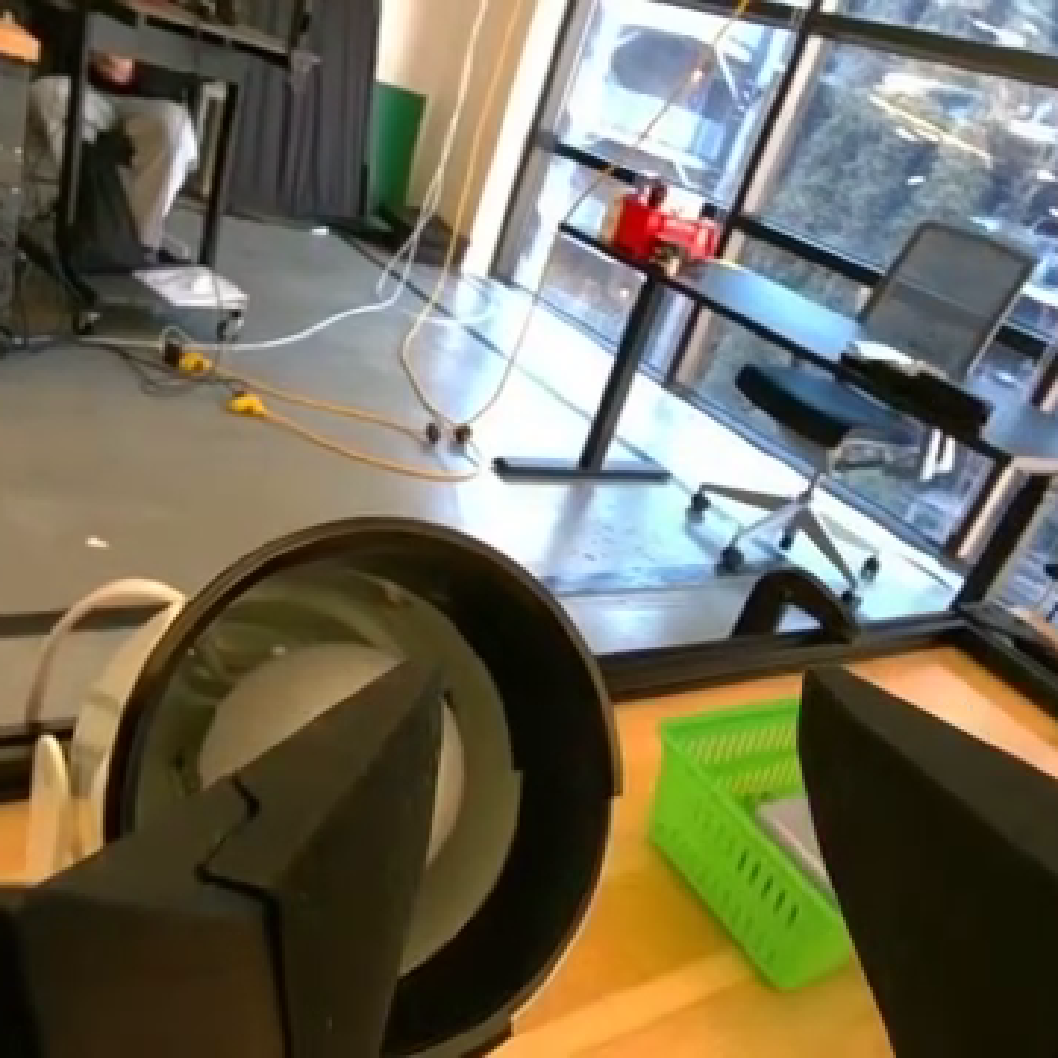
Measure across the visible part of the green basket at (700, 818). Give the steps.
Actual span ≈ 11.7 cm
Opposite edges: (713, 714), (772, 987)
Apparent span = √((772 - 713)² + (987 - 714)²) = 279 px
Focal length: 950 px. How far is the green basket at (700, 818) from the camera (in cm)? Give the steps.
Distance from the camera = focal length · actual span / apparent span = 950 · 11.7 / 279 = 39.8 cm
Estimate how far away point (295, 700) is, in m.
0.203
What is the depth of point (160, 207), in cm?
326.3
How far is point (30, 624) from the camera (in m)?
1.686
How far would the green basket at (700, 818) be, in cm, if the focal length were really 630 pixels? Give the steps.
Distance from the camera = focal length · actual span / apparent span = 630 · 11.7 / 279 = 26.4 cm
